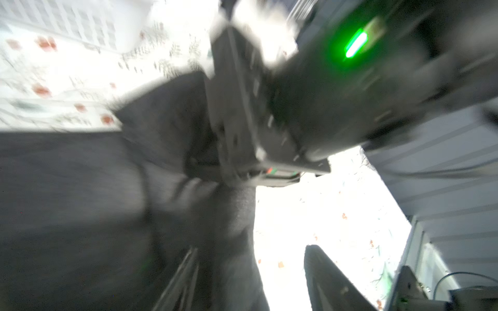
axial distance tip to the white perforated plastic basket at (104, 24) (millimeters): 174
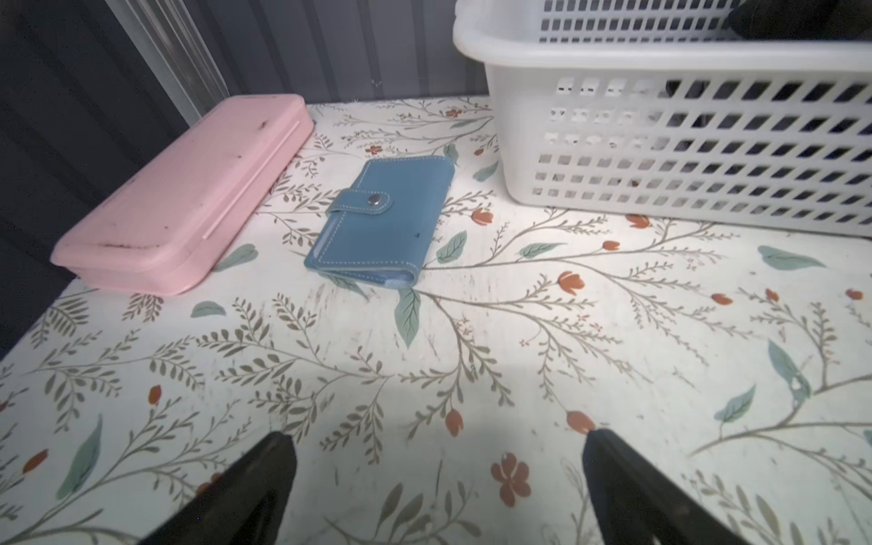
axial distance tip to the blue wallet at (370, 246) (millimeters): 108
